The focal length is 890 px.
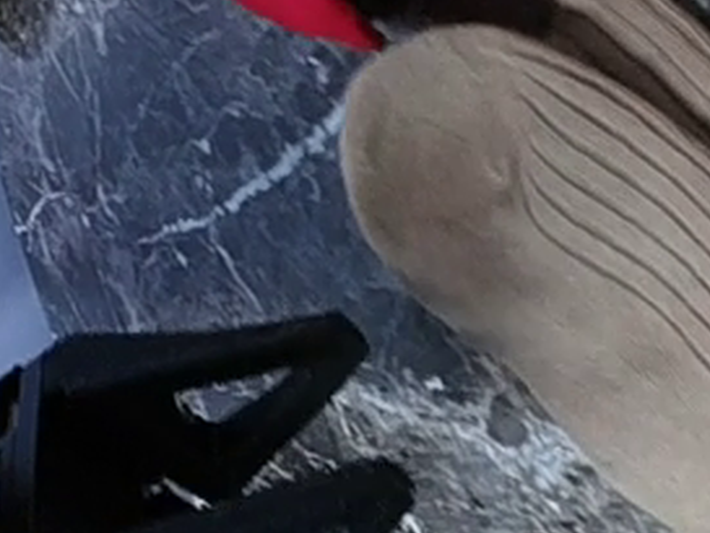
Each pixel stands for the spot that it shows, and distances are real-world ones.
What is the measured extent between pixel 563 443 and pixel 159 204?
0.748 feet

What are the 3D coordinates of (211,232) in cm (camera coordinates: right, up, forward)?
(-5.6, 1.3, 34.9)

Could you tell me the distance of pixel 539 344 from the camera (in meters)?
0.194

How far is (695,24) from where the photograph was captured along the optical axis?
15.0 cm

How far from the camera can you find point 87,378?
8.20 inches

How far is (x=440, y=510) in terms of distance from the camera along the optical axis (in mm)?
280

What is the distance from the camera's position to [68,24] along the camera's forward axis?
1.342 ft

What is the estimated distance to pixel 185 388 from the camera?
0.688 ft

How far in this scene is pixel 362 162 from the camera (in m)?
0.205

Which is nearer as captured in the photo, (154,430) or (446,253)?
(446,253)

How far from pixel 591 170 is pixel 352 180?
6.2 centimetres

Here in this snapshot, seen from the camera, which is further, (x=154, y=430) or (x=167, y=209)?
(x=167, y=209)

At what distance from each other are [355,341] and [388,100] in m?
0.058

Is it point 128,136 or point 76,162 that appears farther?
point 76,162

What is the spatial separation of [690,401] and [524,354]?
4.4 cm

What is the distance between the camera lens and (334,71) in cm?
24.8

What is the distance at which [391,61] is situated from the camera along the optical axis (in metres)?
0.185

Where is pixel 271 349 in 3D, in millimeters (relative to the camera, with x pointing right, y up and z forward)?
(-20, -19, 208)

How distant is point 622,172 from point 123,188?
11.77 inches

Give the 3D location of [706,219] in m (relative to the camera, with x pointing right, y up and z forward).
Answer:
(0.063, 0.009, 0.153)

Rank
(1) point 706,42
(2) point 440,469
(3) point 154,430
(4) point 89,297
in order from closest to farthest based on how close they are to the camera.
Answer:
(1) point 706,42 → (3) point 154,430 → (2) point 440,469 → (4) point 89,297

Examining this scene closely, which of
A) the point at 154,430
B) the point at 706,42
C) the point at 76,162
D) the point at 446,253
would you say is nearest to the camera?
the point at 706,42

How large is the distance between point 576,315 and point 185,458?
0.366 feet
